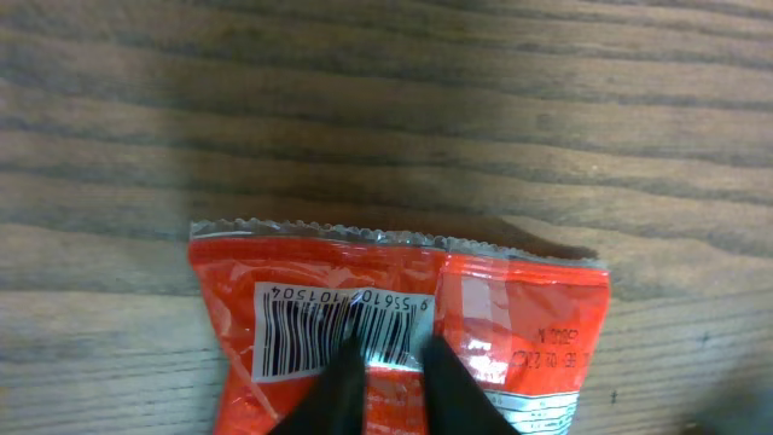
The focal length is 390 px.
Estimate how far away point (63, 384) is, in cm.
10.5
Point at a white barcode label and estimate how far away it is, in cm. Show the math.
Position in the image: (309, 318)
Opposite edges: (256, 332), (425, 337)
Span in the image = √((425 − 256)² + (337 − 332)²) = 169 px
Physical span ≈ 4.0 cm
Distance = focal length × physical span ÷ span in the image = 390 × 4.0 ÷ 169 = 9.2 cm
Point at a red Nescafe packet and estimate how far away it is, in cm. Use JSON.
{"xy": [309, 283], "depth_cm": 9.2}
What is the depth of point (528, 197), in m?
0.115
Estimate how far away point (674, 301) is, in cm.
13.1
